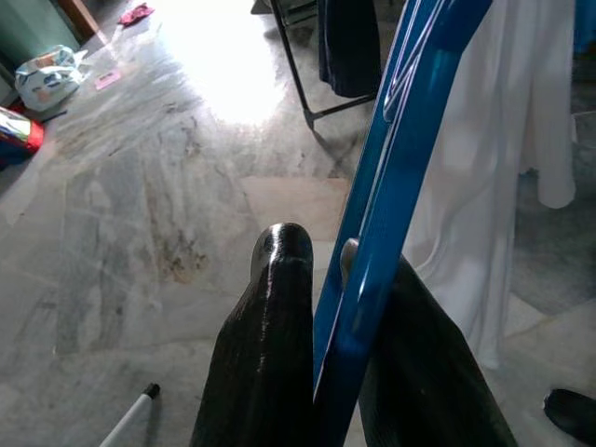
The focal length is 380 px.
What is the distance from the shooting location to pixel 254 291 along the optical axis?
0.069 meters

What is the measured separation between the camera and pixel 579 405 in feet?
1.997

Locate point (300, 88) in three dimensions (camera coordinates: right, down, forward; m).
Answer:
(-0.003, -0.412, 1.145)

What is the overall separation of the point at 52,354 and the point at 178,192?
21.75 inches

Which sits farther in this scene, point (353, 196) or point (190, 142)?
point (190, 142)

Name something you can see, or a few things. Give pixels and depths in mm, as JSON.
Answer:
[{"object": "blue bar", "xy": [391, 185], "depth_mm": 61}]

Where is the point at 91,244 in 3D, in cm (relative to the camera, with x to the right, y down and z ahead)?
(-64.8, 6.3, 116.5)

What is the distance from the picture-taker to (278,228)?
0.308 feet

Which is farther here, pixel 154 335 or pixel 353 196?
pixel 154 335

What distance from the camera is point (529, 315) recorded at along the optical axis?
74.8 cm

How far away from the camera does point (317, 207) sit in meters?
1.026

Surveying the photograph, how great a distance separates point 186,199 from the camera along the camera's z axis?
1.169 metres

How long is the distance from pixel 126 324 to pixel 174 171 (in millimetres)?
528

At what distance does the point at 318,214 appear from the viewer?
1009 mm

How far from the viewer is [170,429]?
790 mm

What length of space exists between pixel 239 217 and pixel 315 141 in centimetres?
34.5

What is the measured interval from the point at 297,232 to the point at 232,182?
3.611 ft

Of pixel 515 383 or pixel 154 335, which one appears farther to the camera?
pixel 154 335
